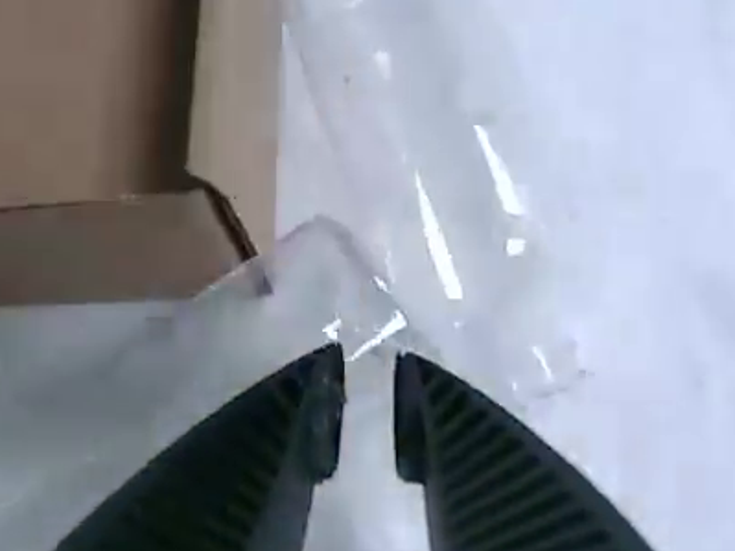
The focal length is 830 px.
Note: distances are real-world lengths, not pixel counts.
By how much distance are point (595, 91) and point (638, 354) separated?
6.7 cm

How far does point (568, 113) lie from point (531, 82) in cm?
1.3

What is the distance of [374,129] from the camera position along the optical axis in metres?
0.200

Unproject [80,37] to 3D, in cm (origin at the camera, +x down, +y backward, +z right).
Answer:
(-5.9, -20.7, -7.1)

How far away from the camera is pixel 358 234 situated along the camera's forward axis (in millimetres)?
194

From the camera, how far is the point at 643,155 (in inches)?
7.66

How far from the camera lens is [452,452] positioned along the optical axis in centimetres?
11.4

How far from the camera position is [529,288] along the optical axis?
0.611ft

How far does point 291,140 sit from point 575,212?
0.071m

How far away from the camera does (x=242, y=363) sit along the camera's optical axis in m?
0.174

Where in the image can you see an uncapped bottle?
(419, 168)

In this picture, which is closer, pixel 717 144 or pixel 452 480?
pixel 452 480

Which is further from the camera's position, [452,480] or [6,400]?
[6,400]

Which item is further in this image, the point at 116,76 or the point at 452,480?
the point at 116,76

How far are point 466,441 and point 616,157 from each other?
0.104 m

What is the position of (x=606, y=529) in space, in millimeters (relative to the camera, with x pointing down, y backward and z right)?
(29, -94, 27)

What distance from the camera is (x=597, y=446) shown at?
0.174 meters

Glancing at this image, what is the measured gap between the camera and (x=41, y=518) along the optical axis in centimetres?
16.6
